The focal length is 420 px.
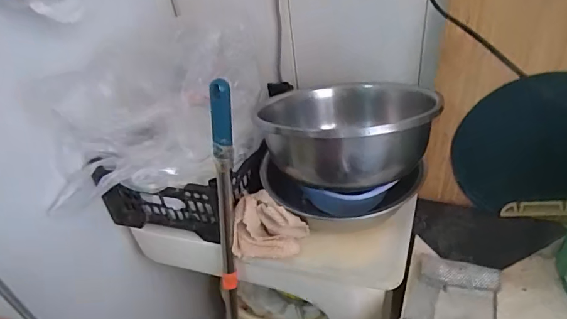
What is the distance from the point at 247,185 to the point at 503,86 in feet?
1.53

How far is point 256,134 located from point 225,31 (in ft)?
0.58

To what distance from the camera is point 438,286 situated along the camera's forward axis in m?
0.66

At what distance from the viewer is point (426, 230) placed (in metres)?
0.77

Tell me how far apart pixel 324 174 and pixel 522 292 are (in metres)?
0.39

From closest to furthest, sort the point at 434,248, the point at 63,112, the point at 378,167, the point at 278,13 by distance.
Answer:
the point at 378,167 < the point at 63,112 < the point at 434,248 < the point at 278,13

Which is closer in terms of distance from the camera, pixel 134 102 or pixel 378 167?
pixel 378 167

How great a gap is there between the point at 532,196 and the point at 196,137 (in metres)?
0.62

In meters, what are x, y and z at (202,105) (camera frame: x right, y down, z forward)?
(-0.127, -0.083, 0.700)

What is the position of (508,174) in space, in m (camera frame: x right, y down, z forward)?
(0.426, 0.030, 0.763)

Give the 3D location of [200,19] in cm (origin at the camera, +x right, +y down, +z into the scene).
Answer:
(-13.6, -23.1, 75.0)

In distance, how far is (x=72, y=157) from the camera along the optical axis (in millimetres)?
672

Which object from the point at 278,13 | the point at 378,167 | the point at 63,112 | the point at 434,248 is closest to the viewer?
the point at 378,167

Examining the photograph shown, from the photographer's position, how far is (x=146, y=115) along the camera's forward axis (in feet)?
2.25

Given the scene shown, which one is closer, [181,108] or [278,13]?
[181,108]

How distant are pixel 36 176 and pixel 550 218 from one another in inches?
34.07

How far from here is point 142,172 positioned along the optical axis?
651 millimetres

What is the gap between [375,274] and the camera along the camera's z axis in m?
0.61

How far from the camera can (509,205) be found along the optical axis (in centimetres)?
77.0

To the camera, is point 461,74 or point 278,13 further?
point 278,13

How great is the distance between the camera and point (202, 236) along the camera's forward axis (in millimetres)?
731

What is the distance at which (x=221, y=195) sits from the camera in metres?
0.64

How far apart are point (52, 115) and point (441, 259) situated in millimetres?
651
